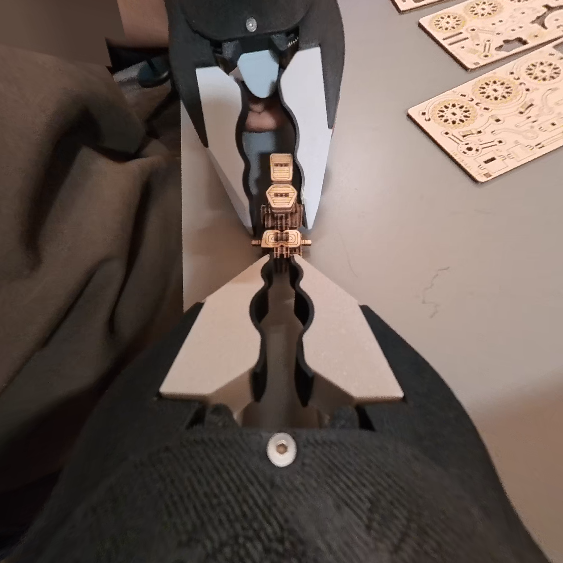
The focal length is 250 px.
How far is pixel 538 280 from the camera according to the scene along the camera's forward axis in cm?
15.0

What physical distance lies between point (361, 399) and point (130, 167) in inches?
9.20

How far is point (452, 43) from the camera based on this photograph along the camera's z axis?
0.750 feet

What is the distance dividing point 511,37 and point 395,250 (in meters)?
0.242

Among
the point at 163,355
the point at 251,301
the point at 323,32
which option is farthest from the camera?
the point at 323,32

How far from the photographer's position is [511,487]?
12.0 centimetres

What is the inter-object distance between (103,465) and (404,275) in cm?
16.8

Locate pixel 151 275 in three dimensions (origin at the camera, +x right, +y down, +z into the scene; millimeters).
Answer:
(-104, -5, 198)

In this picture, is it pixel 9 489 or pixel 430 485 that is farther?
pixel 9 489

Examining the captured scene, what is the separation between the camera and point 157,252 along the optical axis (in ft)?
0.671

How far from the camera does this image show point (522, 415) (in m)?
0.129

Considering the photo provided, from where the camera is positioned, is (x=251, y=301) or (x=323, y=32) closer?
(x=251, y=301)

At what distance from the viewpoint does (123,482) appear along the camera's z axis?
0.151 feet

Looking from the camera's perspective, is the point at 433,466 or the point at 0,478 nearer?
the point at 433,466

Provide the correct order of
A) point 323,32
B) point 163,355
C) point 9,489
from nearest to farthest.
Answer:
point 163,355, point 323,32, point 9,489

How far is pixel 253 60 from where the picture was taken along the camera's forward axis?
152 millimetres

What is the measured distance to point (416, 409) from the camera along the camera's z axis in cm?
6.1

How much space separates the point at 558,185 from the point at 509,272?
77 millimetres

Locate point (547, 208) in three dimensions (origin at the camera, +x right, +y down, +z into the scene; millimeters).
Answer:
(177, -49, 164)

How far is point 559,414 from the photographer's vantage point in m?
0.127

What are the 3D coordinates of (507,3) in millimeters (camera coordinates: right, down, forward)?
(219, -270, 235)

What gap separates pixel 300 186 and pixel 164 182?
0.138 m
